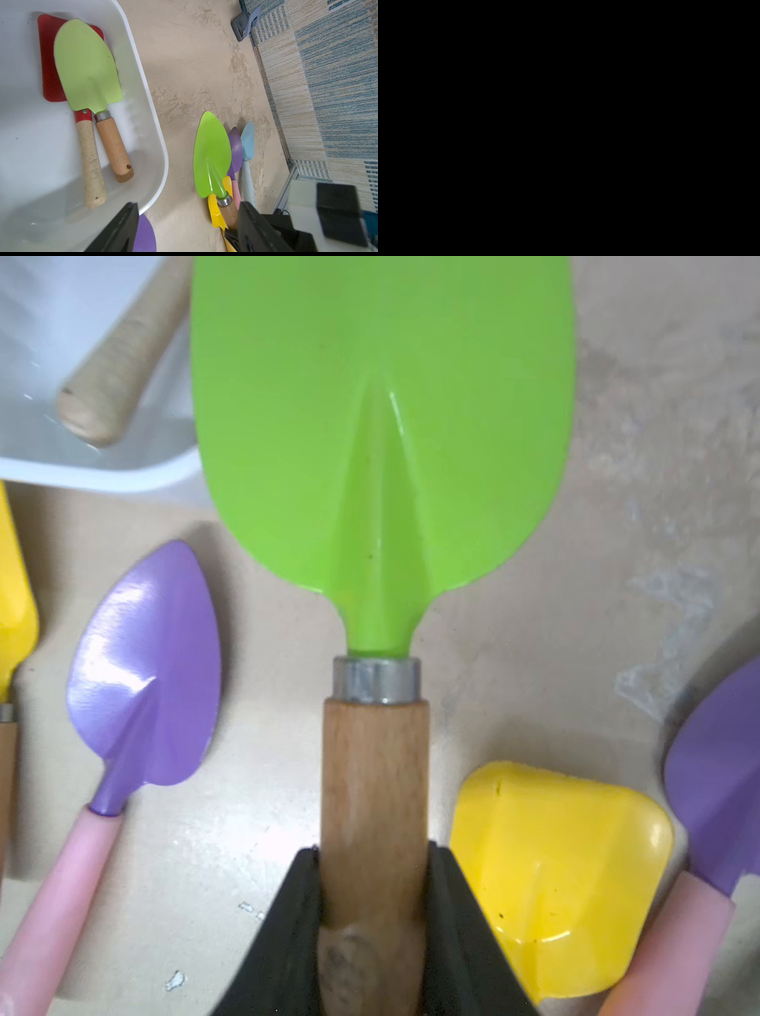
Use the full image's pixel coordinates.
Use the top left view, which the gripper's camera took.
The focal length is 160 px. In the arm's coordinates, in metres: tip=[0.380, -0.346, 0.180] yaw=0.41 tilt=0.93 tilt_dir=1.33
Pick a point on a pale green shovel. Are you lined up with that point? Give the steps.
Pale green shovel: at (86, 65)
Going straight down, the gripper lands at: (120, 182)
Error right in the picture ≈ -0.053 m
Error up in the picture ≈ 0.128 m
Picture right, in the arm's axes = (cos(yaw), sin(yaw)) = (cos(0.41), sin(0.41)) = (0.917, 0.399)
Picture up, in the arm's axes = (-sin(yaw), cos(yaw)) = (-0.399, 0.917)
Move = error right × picture right + error up × picture up = -0.053 × (0.917, 0.399) + 0.128 × (-0.399, 0.917) = (-0.100, 0.096) m
Goal = tip + move = (0.380, -0.346) + (-0.100, 0.096) = (0.280, -0.250) m
Length of the move = √((-0.100)² + 0.096²) = 0.139 m
Lined up (within 0.02 m)? 0.139 ≥ 0.02, so no
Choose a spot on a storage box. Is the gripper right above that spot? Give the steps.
Storage box: at (136, 108)
Going straight down, the gripper lands at: (120, 182)
Error right in the picture ≈ 0.010 m
Error up in the picture ≈ 0.091 m
Picture right, in the arm's axes = (cos(yaw), sin(yaw)) = (cos(0.41), sin(0.41)) = (0.917, 0.399)
Picture up, in the arm's axes = (-sin(yaw), cos(yaw)) = (-0.399, 0.917)
Move = error right × picture right + error up × picture up = 0.010 × (0.917, 0.399) + 0.091 × (-0.399, 0.917) = (-0.027, 0.087) m
Goal = tip + move = (0.380, -0.346) + (-0.027, 0.087) = (0.353, -0.259) m
Length of the move = √((-0.027)² + 0.087²) = 0.091 m
Lined up (within 0.02 m)? 0.091 ≥ 0.02, so no
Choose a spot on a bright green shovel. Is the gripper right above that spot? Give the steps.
Bright green shovel: at (212, 154)
Going straight down, the gripper lands at: (120, 182)
Error right in the picture ≈ 0.087 m
Error up in the picture ≈ 0.032 m
Picture right, in the arm's axes = (cos(yaw), sin(yaw)) = (cos(0.41), sin(0.41)) = (0.917, 0.399)
Picture up, in the arm's axes = (-sin(yaw), cos(yaw)) = (-0.399, 0.917)
Move = error right × picture right + error up × picture up = 0.087 × (0.917, 0.399) + 0.032 × (-0.399, 0.917) = (0.067, 0.064) m
Goal = tip + move = (0.380, -0.346) + (0.067, 0.064) = (0.447, -0.282) m
Length of the move = √(0.067² + 0.064²) = 0.093 m
Lined up (within 0.02 m)? 0.093 ≥ 0.02, so no
